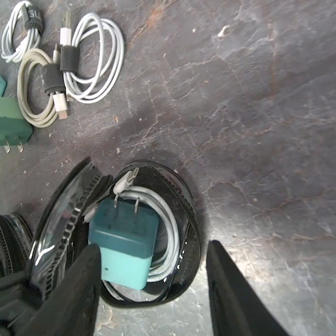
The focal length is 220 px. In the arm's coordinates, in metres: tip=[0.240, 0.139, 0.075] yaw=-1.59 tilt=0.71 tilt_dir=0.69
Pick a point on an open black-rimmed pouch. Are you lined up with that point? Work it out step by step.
Open black-rimmed pouch: pixel (185, 217)
Spot straight below the gripper: (195, 223)
Offset right in the picture: about -0.006 m
Offset up in the picture: about 0.003 m
Picture right, in the arm's axes = (cos(yaw), sin(yaw)) = (cos(-1.59), sin(-1.59)) = (-0.019, -1.000)
Picture up, in the arm's axes = (-sin(yaw), cos(yaw)) = (1.000, -0.019)
Move = offset right * picture right + offset up * picture up = -0.006 * (-0.019, -1.000) + 0.003 * (1.000, -0.019) = (0.003, 0.006) m
Goal = tip + move = (0.240, 0.139) + (0.003, 0.006) = (0.243, 0.145) m
Distance to move = sqrt(0.003^2 + 0.006^2) = 0.007 m
Lined up (within 0.02 m)? 0.007 < 0.02, so yes
